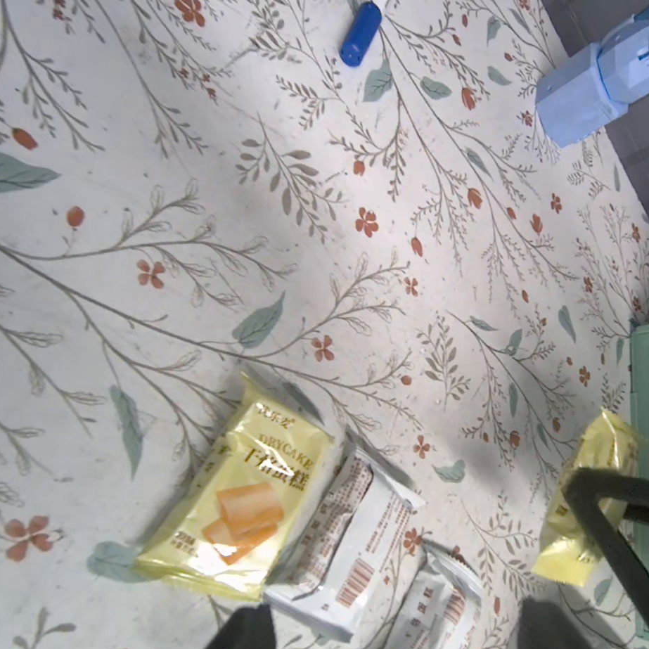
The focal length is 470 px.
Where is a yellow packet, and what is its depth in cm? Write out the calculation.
Position in the image: (215, 545)
Endpoints: (196, 475), (291, 529)
Span in the image = √((291 - 196)² + (529 - 475)²) = 109 px
Real span ≈ 4.5 cm
Depth = focal length · real span / span in the image = 470 · 4.5 / 109 = 19.4 cm
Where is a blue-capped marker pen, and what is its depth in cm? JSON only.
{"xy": [360, 36], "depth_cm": 28.2}
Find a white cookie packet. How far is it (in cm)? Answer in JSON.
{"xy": [440, 610], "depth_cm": 25.3}
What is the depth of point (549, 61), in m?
0.443
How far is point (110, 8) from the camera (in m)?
0.208
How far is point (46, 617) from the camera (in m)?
0.167
